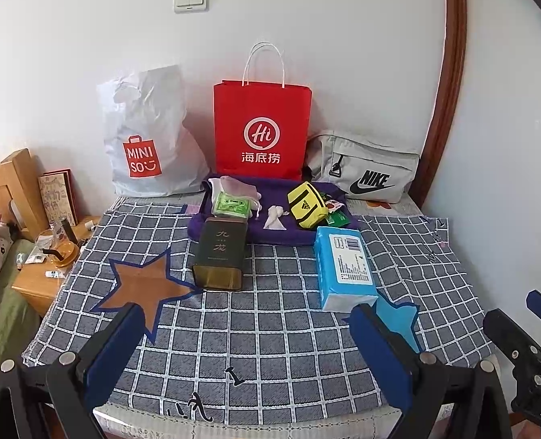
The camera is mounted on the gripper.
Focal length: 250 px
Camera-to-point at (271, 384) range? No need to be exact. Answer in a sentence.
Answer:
The point at (271, 384) is at a depth of 0.28 m.
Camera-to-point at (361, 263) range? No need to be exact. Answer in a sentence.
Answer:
The point at (361, 263) is at a depth of 0.41 m.
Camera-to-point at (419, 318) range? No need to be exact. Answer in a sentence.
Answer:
The point at (419, 318) is at a depth of 0.37 m.
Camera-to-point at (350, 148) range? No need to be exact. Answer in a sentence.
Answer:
The point at (350, 148) is at a depth of 0.62 m.
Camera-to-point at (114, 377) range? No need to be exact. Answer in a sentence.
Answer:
The point at (114, 377) is at a depth of 0.07 m.
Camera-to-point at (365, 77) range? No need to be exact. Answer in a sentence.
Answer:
The point at (365, 77) is at a depth of 0.61 m.
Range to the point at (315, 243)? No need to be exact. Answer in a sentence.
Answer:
The camera is separated from the point at (315, 243) by 0.48 m.
